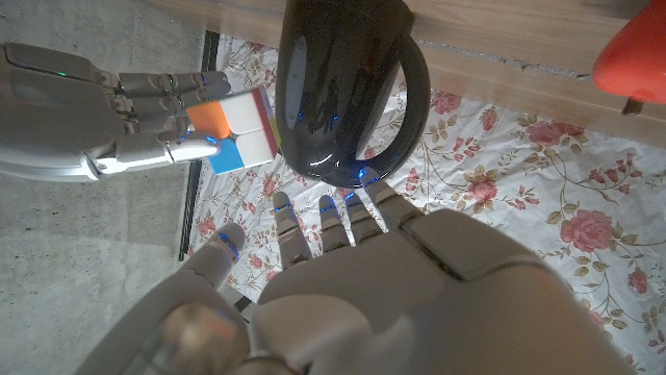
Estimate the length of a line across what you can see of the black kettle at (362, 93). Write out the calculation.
Actual size ~ 17.6 cm
Edges: (276, 93), (429, 93)
Apparent size = 429 - 276 = 153 px
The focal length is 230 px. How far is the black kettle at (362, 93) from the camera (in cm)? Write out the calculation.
Distance = focal length * actual size / apparent size = 230 * 17.6 / 153 = 26.5 cm
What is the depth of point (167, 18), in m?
0.704
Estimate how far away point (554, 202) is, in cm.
48.3
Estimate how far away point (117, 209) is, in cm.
77.7
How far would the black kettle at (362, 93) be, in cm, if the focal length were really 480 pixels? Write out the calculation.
Distance = focal length * actual size / apparent size = 480 * 17.6 / 153 = 55.2 cm
